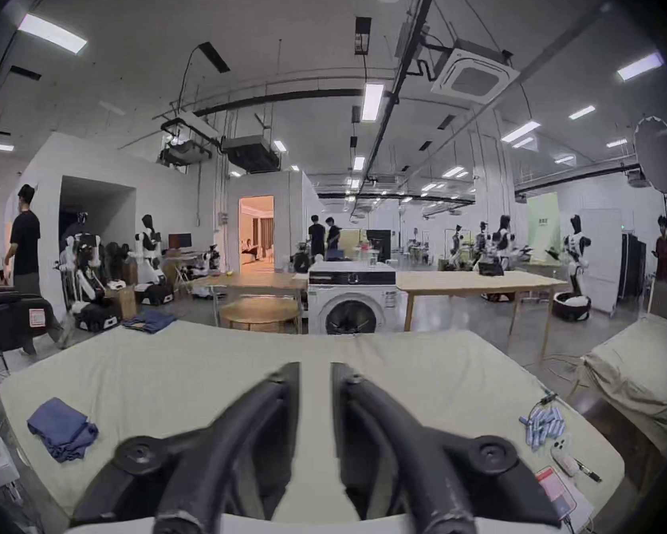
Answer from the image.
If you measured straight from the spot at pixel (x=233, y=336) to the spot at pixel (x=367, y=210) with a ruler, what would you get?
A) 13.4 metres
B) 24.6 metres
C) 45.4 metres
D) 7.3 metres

D

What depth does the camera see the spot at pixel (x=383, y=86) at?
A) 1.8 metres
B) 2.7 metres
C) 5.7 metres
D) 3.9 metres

B

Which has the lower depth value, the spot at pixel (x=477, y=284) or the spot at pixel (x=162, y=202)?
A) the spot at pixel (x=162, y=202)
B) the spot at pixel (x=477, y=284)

B

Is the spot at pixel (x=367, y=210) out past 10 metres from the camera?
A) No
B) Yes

A

